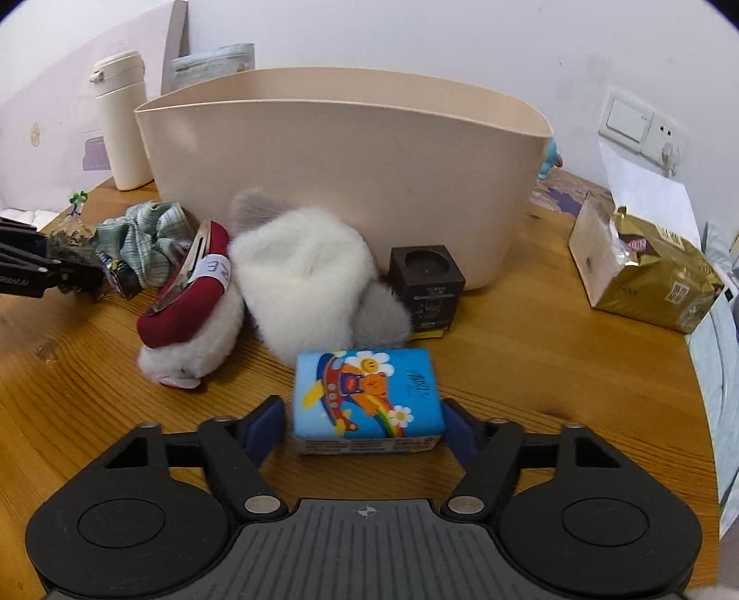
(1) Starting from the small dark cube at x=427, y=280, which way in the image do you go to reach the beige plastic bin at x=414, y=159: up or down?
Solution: up
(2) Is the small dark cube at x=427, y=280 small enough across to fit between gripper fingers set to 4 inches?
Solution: Yes.
